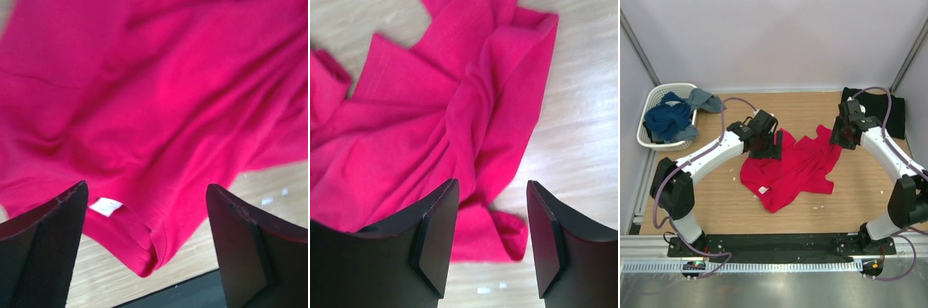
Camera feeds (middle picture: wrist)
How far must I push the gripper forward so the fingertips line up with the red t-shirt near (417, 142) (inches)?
3.8
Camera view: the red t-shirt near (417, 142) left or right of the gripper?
left
